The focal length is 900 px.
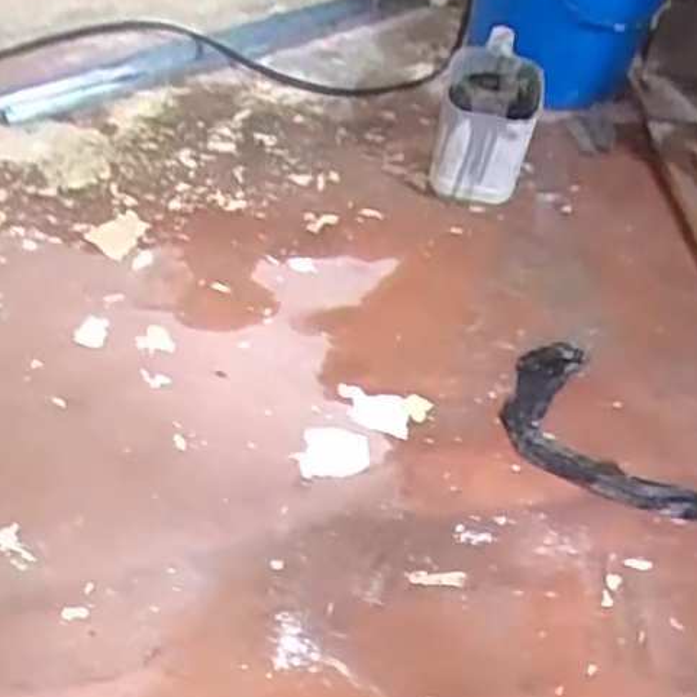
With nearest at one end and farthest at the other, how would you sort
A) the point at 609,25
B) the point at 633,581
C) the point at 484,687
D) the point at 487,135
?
1. the point at 484,687
2. the point at 633,581
3. the point at 487,135
4. the point at 609,25

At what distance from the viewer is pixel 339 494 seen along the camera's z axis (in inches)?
29.30

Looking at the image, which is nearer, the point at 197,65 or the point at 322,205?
the point at 322,205

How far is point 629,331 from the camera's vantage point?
36.54 inches

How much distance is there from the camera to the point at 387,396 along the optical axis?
83.1cm

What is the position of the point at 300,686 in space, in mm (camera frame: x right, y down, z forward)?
(-34, 240, 633)

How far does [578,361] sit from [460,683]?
0.366 metres

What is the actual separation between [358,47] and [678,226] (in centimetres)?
53.7

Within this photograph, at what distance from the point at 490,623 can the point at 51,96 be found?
77.4 centimetres

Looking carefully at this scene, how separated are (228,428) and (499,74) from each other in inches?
22.34

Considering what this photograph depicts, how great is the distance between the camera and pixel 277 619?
66.4cm

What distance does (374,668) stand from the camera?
25.47 inches

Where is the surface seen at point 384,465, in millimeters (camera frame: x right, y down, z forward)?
(31, 101, 770)

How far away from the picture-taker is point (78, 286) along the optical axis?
0.893 metres

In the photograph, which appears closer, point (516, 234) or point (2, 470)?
point (2, 470)

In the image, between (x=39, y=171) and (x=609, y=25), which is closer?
(x=39, y=171)

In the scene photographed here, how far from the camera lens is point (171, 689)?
622 mm

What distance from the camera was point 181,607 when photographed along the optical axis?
0.662 metres

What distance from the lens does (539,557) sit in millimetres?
732

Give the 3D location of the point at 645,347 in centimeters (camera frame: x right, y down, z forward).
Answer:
(30.0, -0.1, 91.7)

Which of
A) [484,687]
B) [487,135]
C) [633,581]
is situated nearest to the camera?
[484,687]

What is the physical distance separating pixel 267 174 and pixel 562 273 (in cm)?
35.4

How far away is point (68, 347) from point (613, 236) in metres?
0.606
